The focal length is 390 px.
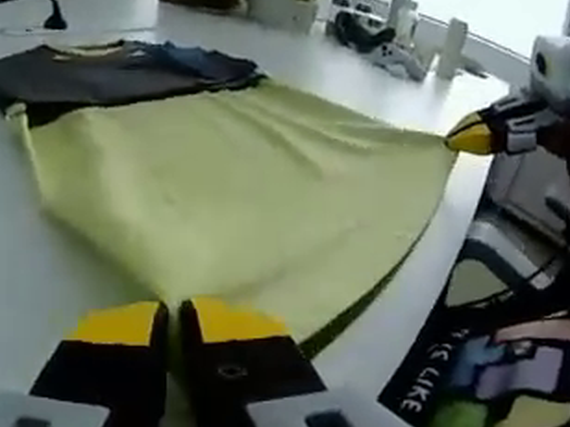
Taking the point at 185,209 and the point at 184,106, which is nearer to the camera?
the point at 185,209

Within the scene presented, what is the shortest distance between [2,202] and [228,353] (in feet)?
0.553

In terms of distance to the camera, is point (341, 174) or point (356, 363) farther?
point (341, 174)

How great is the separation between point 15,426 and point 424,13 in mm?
2681

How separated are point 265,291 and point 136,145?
143mm

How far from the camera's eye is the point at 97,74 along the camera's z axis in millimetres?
324

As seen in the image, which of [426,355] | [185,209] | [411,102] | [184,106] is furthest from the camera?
[411,102]

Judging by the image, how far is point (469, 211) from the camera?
13.30 inches

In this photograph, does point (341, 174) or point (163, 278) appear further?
point (341, 174)

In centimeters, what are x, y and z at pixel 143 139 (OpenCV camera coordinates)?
(-10.0, -5.2, 25.9)

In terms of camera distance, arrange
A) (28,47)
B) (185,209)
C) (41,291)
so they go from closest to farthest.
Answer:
(41,291) < (185,209) < (28,47)

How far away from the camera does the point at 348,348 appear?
17.9 centimetres

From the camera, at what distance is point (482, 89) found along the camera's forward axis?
1079 mm

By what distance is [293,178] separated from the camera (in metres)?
0.272

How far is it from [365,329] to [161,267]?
0.105 meters

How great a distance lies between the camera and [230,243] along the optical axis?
200 millimetres

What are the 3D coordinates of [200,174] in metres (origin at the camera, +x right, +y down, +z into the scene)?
(-0.054, -0.025, 0.243)

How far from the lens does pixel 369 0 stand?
234.1cm

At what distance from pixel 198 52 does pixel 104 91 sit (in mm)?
196

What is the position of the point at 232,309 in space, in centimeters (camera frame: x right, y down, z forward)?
(-1.4, 2.8, 10.8)

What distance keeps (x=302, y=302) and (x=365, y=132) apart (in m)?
0.242

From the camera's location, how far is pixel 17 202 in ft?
0.586

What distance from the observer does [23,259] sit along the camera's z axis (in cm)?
15.3
